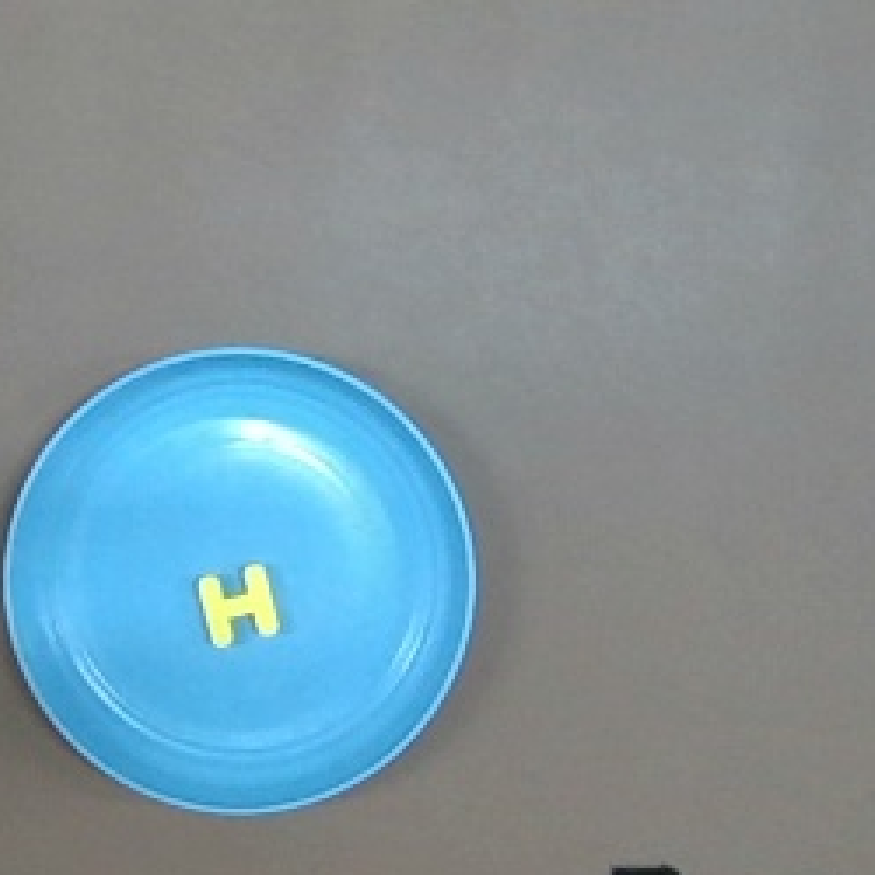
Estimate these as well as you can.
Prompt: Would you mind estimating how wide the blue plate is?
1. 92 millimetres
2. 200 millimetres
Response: 2. 200 millimetres

